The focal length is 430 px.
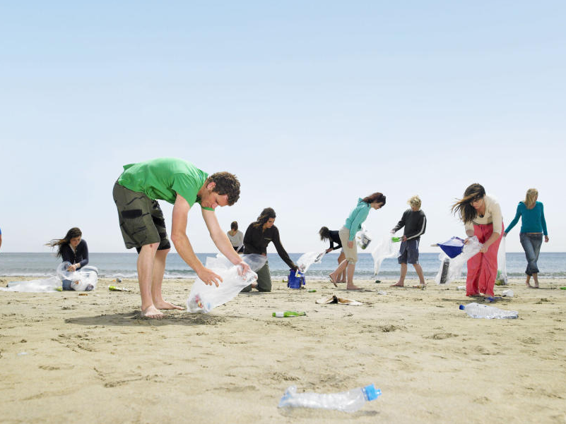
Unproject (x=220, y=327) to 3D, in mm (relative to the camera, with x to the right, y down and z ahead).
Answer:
(-520, 968, 3569)

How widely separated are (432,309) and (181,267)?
2982 centimetres

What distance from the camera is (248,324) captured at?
3769mm

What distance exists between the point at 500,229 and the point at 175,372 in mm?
5229

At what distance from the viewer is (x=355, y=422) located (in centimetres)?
164

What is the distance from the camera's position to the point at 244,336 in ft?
10.5

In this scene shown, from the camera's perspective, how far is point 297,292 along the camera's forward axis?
25.1 feet

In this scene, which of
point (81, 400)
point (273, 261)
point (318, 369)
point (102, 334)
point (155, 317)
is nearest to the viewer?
point (81, 400)

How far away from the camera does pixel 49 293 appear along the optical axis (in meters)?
6.82

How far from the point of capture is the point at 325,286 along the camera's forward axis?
9.09 meters

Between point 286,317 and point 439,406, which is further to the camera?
point 286,317

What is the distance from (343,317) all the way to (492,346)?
1.54m

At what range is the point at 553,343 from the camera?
310 cm

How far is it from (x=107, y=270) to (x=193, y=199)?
25103 millimetres

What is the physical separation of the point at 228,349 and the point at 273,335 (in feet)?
1.95

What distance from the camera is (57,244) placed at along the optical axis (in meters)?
7.54

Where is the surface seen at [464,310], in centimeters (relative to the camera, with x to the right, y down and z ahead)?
(202, 110, 485)

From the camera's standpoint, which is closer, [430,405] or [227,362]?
[430,405]

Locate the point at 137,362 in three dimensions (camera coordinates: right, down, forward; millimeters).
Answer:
(-807, 835, 2359)

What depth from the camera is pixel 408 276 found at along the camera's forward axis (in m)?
17.9

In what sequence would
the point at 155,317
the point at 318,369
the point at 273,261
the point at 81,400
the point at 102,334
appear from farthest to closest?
1. the point at 273,261
2. the point at 155,317
3. the point at 102,334
4. the point at 318,369
5. the point at 81,400

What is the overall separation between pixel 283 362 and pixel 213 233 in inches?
80.3

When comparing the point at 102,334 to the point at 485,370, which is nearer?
the point at 485,370
